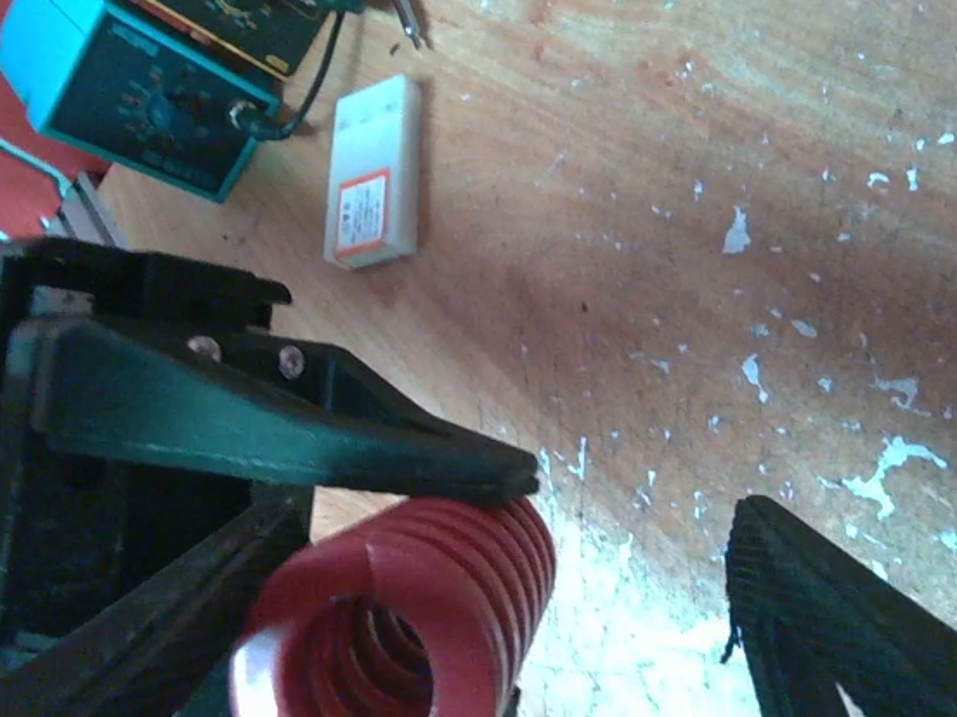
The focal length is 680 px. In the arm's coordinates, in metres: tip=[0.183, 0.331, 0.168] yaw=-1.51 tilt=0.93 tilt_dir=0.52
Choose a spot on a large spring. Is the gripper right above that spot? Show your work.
Large spring: pixel (404, 605)
Spot straight below the gripper: (517, 529)
Offset right in the picture: about 0.001 m
Offset up in the picture: about -0.008 m
Picture right, in the arm's axes = (cos(yaw), sin(yaw)) = (cos(-1.51), sin(-1.51)) = (0.061, -0.998)
Picture up, in the arm's axes = (-sin(yaw), cos(yaw)) = (0.998, 0.061)
Move = offset right * picture right + offset up * picture up = 0.001 * (0.061, -0.998) + (-0.008) * (0.998, 0.061) = (-0.008, -0.001) m
Target = tip + move = (0.183, 0.331) + (-0.008, -0.001) = (0.175, 0.330) m
Length of the move = sqrt((-0.008)^2 + (-0.001)^2) = 0.008 m
Lined up (within 0.02 m)? 0.008 < 0.02, so yes
